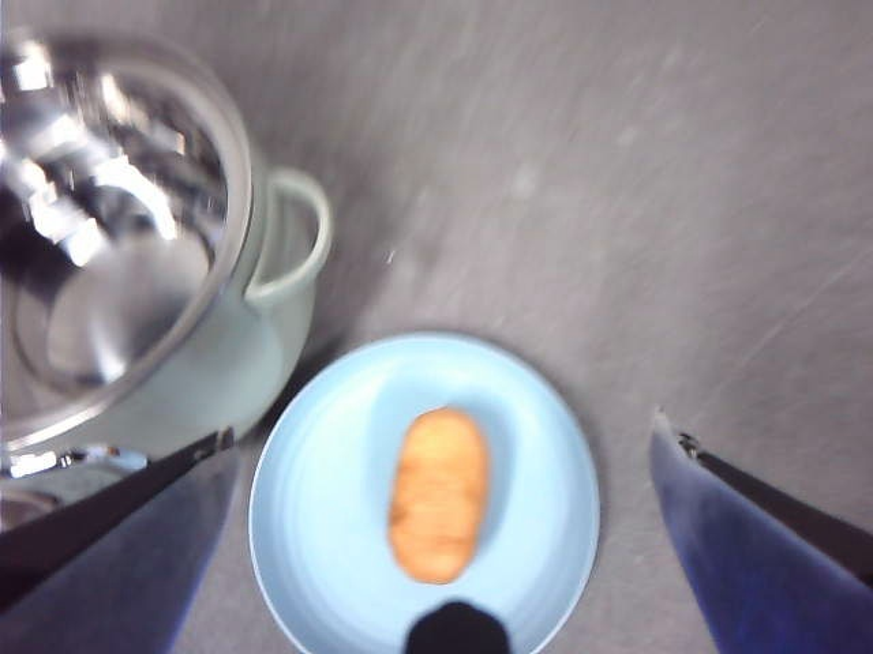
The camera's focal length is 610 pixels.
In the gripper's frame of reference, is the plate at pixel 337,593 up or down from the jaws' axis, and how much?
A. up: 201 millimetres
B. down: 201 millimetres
B.
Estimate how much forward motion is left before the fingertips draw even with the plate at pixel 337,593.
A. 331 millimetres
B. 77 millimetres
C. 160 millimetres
C.
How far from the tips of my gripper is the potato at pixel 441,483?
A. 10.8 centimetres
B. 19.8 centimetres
B.
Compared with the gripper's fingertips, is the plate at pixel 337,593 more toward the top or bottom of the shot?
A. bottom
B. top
A.
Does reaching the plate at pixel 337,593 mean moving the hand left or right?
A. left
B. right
A.
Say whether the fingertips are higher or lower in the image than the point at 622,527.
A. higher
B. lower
A.
